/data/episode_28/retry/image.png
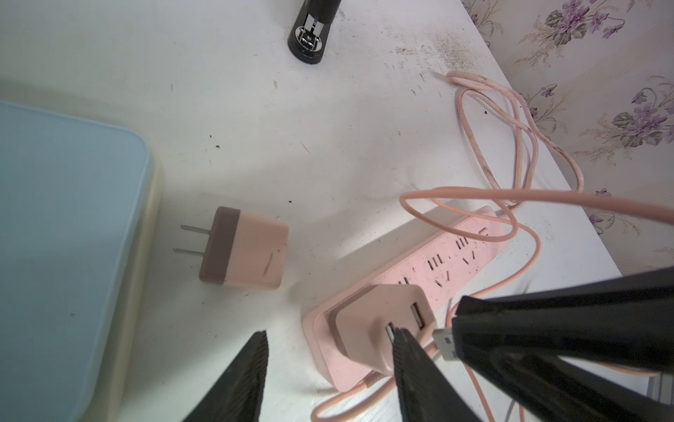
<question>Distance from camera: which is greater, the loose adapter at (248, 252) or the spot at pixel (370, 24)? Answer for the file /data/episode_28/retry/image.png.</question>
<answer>That would be the spot at pixel (370, 24).</answer>
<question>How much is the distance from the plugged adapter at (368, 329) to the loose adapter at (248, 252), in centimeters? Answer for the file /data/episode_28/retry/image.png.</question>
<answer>It comes to 7.6 cm.</answer>
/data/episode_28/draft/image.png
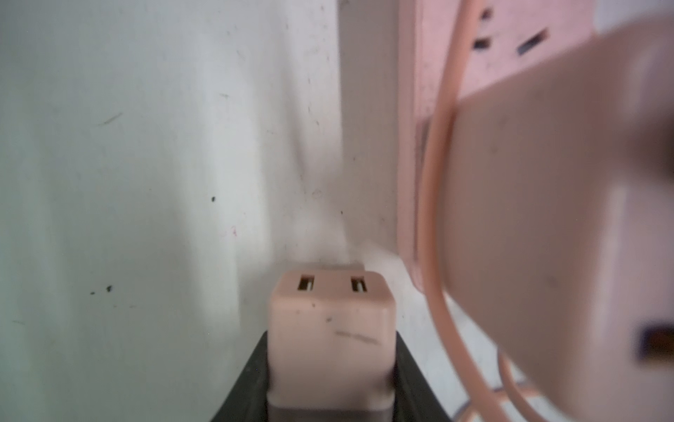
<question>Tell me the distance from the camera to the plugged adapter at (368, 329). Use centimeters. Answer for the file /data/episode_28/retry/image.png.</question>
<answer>Looks like 10.9 cm.</answer>
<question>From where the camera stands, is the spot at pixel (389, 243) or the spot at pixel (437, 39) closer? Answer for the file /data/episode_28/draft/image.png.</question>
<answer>The spot at pixel (437, 39) sits closer.</answer>
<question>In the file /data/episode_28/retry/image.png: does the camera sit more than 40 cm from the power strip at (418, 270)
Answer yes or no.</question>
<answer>no</answer>
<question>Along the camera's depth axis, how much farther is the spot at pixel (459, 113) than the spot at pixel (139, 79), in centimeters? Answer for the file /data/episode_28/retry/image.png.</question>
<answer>17.1 cm more distance.</answer>
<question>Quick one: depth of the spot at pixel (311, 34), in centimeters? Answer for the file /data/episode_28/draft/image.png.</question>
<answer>About 8.5 cm from the camera.</answer>
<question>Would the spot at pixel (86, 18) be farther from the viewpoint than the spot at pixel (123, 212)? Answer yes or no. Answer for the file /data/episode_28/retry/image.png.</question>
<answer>yes</answer>
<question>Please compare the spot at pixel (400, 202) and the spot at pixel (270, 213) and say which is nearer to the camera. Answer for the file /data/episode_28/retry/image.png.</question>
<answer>Closer: the spot at pixel (270, 213)</answer>
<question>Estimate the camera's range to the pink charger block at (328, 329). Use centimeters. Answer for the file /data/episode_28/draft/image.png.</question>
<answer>Maybe 6.9 cm.</answer>
